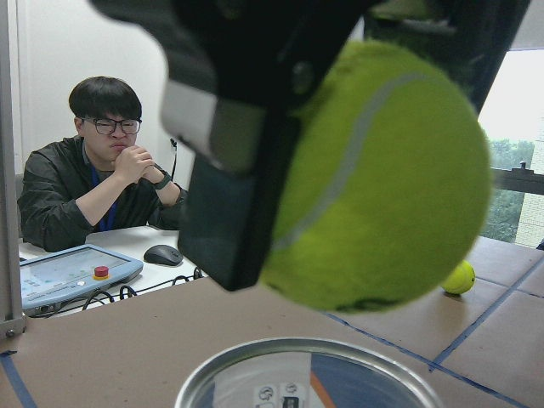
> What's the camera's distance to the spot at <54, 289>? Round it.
about 0.80 metres
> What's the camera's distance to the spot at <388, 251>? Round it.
about 0.09 metres
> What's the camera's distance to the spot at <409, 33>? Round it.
about 0.11 metres
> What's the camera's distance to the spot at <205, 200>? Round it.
about 0.09 metres
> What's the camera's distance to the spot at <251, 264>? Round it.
about 0.09 metres
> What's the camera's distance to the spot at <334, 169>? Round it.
about 0.08 metres
